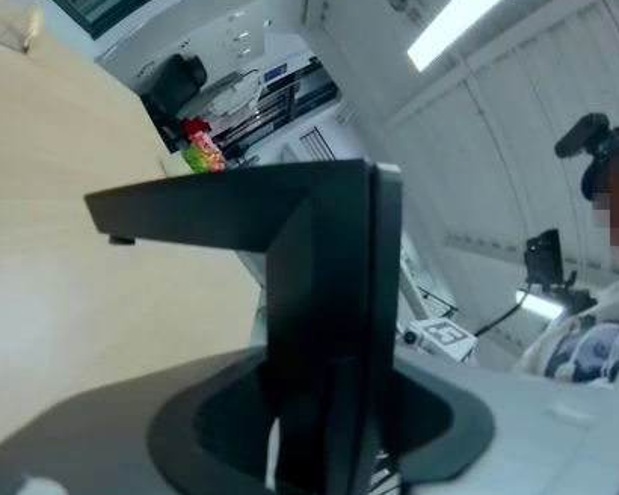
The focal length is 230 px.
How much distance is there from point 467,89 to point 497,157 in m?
0.628

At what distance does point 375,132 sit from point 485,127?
143.2 cm

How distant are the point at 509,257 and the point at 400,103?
80.26 inches

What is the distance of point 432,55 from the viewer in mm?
1154

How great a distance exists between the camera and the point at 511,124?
4.059 feet

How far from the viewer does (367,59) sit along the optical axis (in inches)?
83.32

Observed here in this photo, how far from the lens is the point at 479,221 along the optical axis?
7.188ft

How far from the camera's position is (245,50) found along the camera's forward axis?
1809 mm

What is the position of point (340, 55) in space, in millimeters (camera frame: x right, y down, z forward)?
(395, -2515, 2414)

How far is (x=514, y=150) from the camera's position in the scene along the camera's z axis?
1.345m

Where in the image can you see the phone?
(545, 260)

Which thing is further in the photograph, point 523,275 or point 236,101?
point 236,101

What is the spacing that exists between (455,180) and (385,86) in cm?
133.2

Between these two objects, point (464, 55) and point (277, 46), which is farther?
point (277, 46)

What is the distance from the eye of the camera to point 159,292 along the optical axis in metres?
0.349

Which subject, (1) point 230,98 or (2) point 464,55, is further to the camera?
(1) point 230,98

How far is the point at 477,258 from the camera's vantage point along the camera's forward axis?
7.562 feet

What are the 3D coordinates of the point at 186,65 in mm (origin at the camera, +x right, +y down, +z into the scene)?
(-1051, -1531, 1475)
